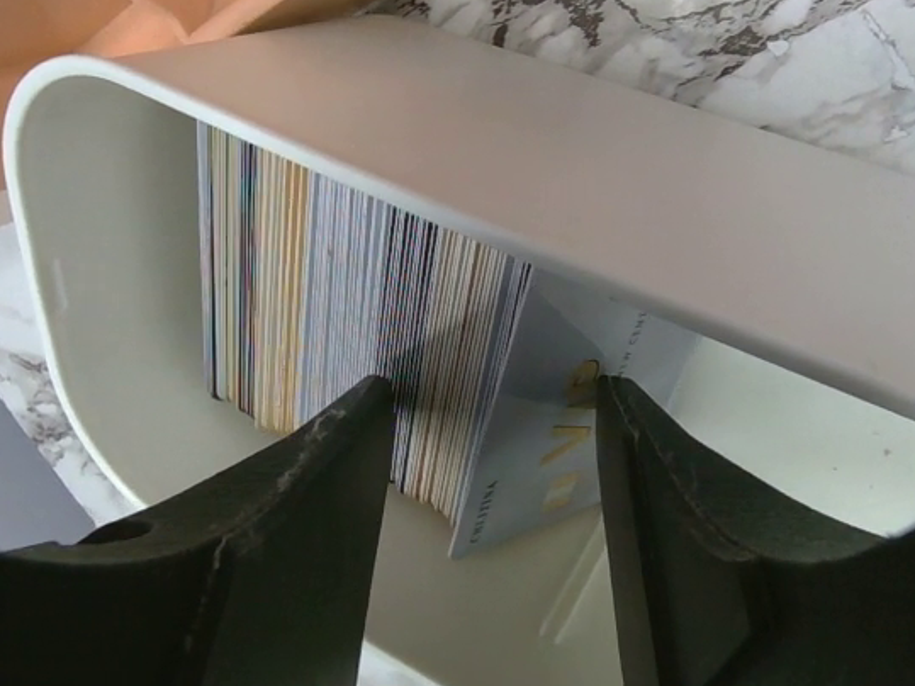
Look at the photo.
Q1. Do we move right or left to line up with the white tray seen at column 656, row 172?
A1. I'd say right.

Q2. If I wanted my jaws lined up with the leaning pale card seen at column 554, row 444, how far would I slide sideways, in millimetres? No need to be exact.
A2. Just about 11 mm to the right.

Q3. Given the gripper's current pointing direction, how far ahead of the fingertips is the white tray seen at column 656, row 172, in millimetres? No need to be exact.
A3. Approx. 6 mm.

